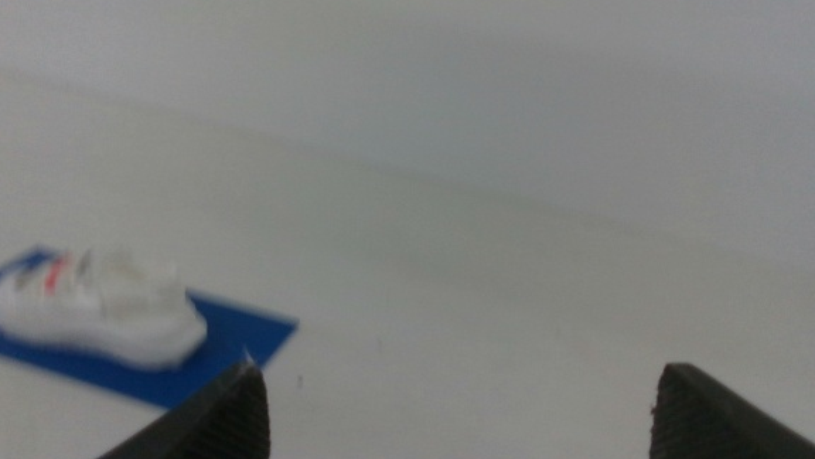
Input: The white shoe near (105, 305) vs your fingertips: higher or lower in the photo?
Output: higher
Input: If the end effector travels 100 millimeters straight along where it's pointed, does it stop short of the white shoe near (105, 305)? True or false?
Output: true
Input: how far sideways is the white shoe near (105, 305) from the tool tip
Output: left by 18.3 centimeters
